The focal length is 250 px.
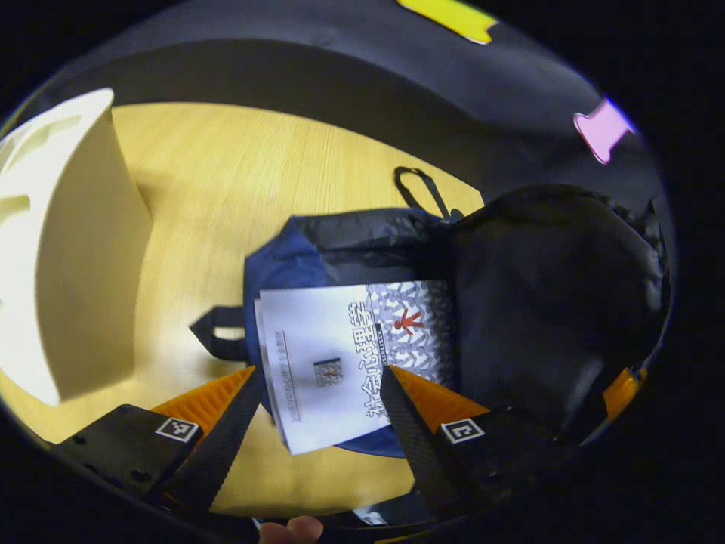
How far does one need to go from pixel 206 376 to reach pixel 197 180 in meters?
0.260

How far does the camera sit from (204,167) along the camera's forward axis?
23.1 cm

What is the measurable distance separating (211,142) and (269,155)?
92mm

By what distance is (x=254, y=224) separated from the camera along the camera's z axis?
250 millimetres

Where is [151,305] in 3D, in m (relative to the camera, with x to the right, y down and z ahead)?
(-0.208, 0.038, 0.168)

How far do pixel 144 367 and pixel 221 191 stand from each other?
0.246m

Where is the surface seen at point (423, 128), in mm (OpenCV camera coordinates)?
(122, -296, 355)

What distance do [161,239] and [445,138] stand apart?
48.8cm

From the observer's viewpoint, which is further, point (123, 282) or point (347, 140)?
point (347, 140)

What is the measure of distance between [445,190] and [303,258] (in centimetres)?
38.3

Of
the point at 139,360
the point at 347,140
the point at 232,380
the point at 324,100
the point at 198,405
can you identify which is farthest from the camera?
the point at 347,140

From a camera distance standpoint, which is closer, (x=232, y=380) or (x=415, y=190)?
(x=232, y=380)

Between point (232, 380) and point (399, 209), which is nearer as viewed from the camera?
point (232, 380)

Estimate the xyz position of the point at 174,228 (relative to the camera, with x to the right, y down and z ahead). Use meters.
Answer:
(-0.203, -0.056, 0.198)

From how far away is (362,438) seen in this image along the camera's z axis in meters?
0.197

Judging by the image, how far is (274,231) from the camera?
0.849 feet

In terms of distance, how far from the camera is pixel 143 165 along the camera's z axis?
18.3cm

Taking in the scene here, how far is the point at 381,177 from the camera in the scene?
0.377m

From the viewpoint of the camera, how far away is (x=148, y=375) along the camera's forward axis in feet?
0.473

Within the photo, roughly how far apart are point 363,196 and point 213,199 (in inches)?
8.34

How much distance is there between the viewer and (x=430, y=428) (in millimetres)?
76

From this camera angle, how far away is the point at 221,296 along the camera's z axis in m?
0.211

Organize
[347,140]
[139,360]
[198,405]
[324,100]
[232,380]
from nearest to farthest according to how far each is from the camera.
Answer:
[198,405] → [232,380] → [139,360] → [324,100] → [347,140]
